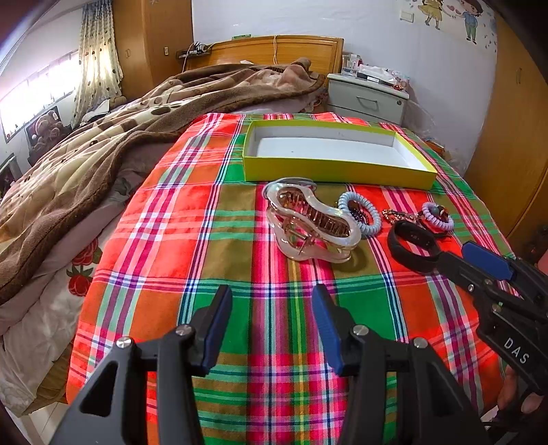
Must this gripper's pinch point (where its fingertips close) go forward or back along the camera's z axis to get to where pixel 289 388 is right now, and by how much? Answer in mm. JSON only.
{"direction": "back", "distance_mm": 22}

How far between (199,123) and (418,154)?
1.509 ft

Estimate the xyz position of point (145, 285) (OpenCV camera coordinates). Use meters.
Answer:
(-0.108, 0.043, 0.155)

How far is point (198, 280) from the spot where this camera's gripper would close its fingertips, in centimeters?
6.6

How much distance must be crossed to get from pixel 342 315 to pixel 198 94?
3.804 ft

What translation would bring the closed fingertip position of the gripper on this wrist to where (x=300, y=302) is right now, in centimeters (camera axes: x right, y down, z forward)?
(2.2, 1.5, 2.1)

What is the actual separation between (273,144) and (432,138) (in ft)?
3.969

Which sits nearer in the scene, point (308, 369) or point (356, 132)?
point (308, 369)

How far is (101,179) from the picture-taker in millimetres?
341

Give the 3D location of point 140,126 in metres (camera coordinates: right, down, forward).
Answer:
(-0.403, -0.335, 0.492)

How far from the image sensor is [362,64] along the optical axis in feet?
2.675

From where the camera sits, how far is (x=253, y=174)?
0.808 ft

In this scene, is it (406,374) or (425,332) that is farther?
(425,332)

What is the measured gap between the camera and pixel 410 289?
151mm

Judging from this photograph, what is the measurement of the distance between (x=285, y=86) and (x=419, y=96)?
3.085ft

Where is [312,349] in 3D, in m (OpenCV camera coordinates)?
(0.028, 0.078, 0.127)

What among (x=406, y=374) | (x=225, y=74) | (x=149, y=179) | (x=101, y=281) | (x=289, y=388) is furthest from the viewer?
(x=225, y=74)

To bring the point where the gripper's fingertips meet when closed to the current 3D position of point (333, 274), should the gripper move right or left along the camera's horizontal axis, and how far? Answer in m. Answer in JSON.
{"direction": "right", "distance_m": 0.052}

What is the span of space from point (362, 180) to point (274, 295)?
0.623 feet

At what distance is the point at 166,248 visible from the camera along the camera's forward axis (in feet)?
0.604

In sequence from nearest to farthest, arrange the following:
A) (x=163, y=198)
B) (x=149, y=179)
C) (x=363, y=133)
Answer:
(x=163, y=198)
(x=149, y=179)
(x=363, y=133)

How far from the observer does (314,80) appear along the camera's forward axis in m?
0.815

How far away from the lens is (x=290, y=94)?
25.63 inches

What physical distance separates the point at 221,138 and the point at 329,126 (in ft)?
0.649

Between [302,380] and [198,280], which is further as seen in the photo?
[198,280]

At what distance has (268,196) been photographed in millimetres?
184

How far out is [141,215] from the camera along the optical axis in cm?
21.6
